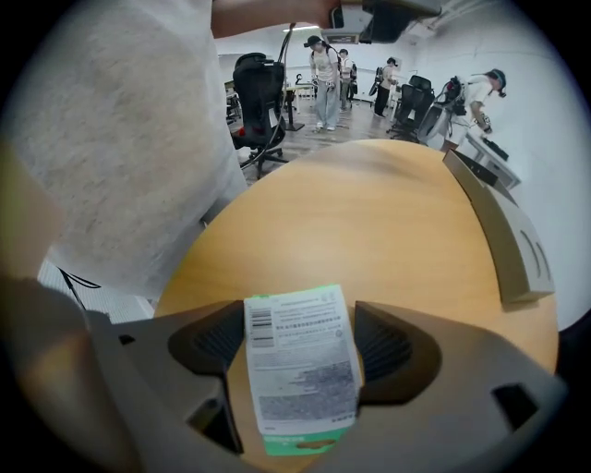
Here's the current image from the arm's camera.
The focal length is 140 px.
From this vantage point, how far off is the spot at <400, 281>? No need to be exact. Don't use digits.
four inches
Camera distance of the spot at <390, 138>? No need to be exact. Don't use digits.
seventy-three inches
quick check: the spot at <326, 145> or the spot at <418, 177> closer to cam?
the spot at <418, 177>
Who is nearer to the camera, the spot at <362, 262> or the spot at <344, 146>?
the spot at <362, 262>
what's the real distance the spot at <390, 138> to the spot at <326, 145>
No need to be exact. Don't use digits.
fifty-two inches
